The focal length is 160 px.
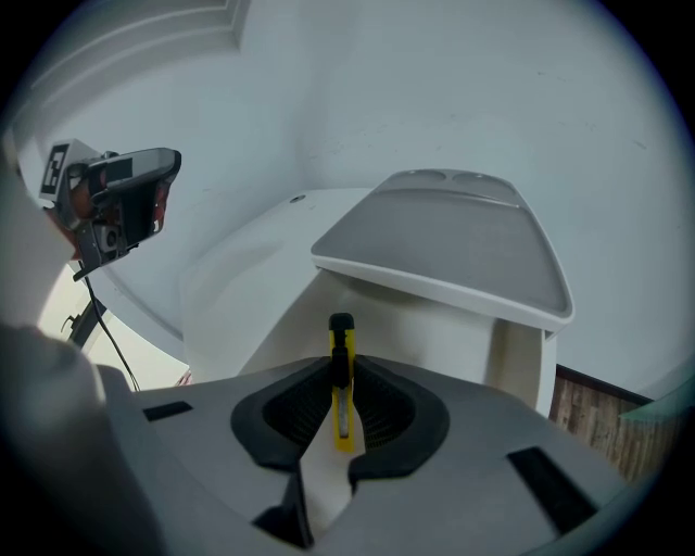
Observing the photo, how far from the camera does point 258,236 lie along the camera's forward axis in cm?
43.5

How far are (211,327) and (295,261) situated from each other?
195 millimetres

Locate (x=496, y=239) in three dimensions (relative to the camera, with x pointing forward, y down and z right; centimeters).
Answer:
(9.6, -2.7, 11.0)

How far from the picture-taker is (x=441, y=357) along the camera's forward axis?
0.431 feet

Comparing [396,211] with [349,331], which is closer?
[349,331]

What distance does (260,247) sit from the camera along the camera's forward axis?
380 mm

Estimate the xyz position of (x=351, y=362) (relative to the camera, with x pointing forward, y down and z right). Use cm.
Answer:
(10.3, 5.8, 0.2)

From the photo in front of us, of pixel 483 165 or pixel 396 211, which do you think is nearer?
pixel 396 211

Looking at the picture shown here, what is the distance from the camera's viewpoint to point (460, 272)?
3.33 inches

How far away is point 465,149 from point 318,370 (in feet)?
1.715

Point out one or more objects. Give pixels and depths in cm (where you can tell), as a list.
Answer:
- open box (434,330)
- utility knife (342,330): 10.9 cm

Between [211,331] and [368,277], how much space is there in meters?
0.289

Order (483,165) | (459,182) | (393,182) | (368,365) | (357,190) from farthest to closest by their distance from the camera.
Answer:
(357,190)
(483,165)
(393,182)
(459,182)
(368,365)

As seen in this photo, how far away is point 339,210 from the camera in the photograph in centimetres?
40.5

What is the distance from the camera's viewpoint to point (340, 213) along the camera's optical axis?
0.389 m

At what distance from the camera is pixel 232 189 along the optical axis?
600 millimetres

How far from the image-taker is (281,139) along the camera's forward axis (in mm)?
601

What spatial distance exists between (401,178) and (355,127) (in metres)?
0.369
